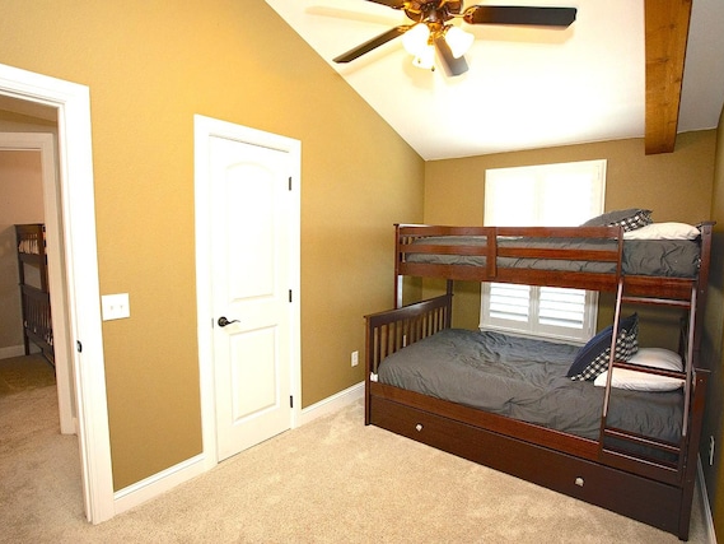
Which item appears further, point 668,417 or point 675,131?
point 675,131

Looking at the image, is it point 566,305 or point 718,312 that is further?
point 566,305

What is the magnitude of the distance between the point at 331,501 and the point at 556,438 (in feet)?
4.48

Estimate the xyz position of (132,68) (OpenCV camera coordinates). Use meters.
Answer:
(-1.20, -1.06, 1.91)

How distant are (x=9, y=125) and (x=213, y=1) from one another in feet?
5.20

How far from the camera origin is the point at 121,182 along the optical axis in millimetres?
1897

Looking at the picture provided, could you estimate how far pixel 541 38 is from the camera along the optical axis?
2.29 meters

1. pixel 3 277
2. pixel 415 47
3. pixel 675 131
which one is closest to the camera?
pixel 415 47

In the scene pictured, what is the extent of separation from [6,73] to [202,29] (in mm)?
1047

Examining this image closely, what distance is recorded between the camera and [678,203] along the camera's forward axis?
3024 millimetres

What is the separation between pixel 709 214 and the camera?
113 inches

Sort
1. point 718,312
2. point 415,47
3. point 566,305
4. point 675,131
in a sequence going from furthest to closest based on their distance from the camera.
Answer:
1. point 566,305
2. point 675,131
3. point 718,312
4. point 415,47

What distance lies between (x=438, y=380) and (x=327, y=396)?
106cm

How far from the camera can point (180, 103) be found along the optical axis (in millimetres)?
2102

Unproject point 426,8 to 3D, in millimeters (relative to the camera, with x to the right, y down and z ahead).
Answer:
(288, -1169, 1626)

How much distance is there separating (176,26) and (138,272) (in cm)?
140

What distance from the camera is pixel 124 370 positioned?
1973 millimetres

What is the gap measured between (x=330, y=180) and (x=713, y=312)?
2.72m

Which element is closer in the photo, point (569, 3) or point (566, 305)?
point (569, 3)

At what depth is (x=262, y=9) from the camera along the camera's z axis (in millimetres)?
2482

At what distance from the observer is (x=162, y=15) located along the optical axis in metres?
2.00

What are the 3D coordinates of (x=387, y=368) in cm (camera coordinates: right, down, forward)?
(20, 76, 287)

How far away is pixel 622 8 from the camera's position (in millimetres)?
1981
